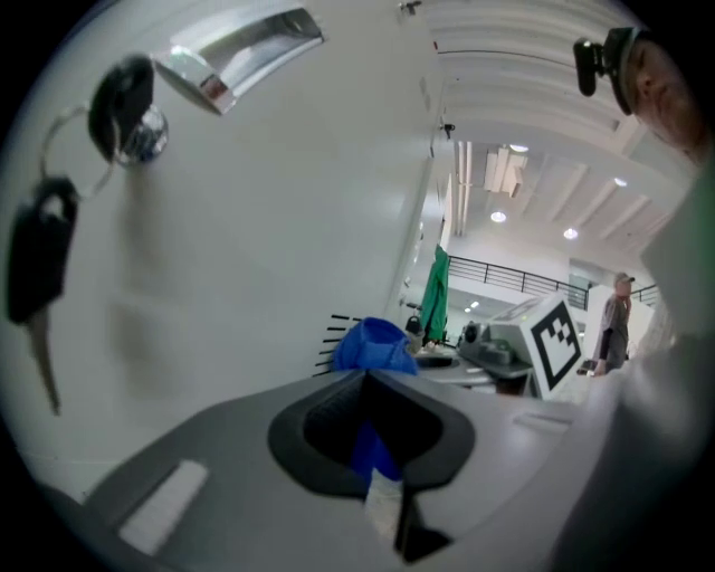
**Question:** Where along the depth axis is the point at (366, 246), counting from the camera? [centimetres] No need to be exact. Reply in plain English.
**Answer:** Its depth is about 16 cm.

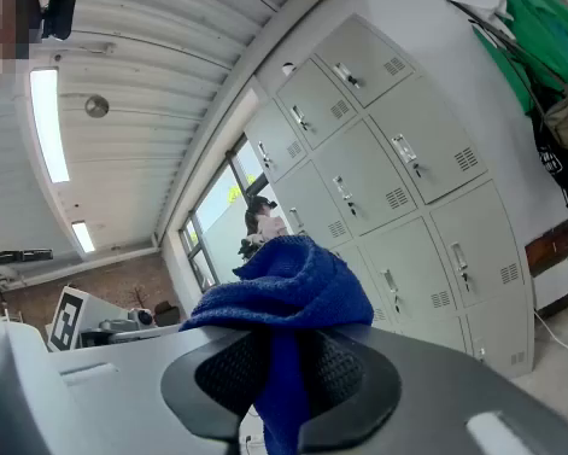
**Question:** Where along the depth axis is the point at (205, 250), counting from the camera? [centimetres] No need to be exact. Reply in plain English.
**Answer:** Its depth is about 328 cm.

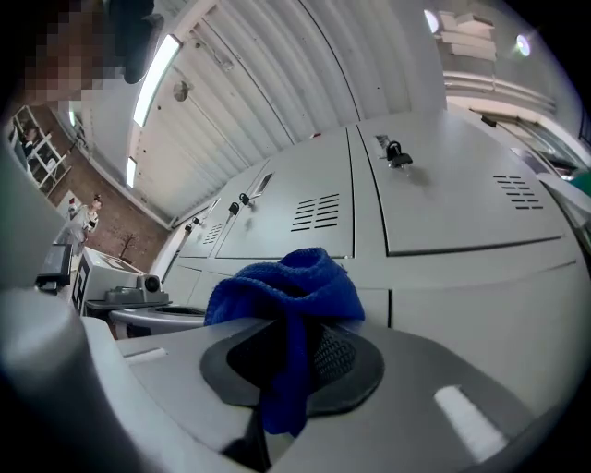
**Question:** Where along the depth axis is the point at (180, 239), counting from the camera? [centimetres] No need to be exact. Reply in plain English.
**Answer:** Its depth is about 312 cm.

